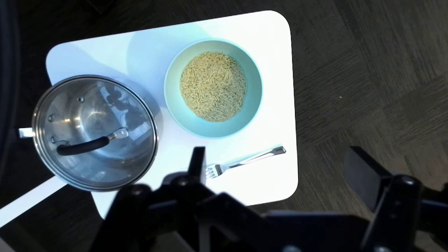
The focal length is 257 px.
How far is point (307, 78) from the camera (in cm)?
115.2
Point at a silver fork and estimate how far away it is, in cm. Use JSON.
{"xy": [253, 159], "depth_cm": 48.9}
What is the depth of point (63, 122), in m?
0.39
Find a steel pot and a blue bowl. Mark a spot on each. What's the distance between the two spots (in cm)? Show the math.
Steel pot: at (96, 168), depth ≈ 39.2 cm
Blue bowl: at (214, 130), depth ≈ 41.8 cm
Gap in the image plane ≈ 18.9 cm
Depth gap = 41.8 - 39.2 = 2.6 cm
Straight-line distance = √(gap in the image plane² + depth gap²) = √(18.9² + 2.6²) = 19.1 cm
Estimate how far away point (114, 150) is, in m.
0.43
